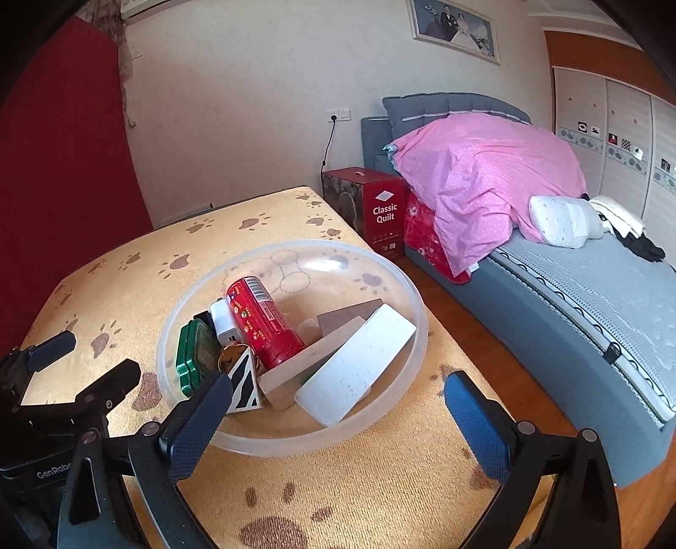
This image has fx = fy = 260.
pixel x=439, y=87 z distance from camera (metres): 1.47
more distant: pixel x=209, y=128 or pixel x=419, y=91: pixel x=419, y=91
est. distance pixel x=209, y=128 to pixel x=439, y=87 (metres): 1.75
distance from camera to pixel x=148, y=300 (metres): 0.28
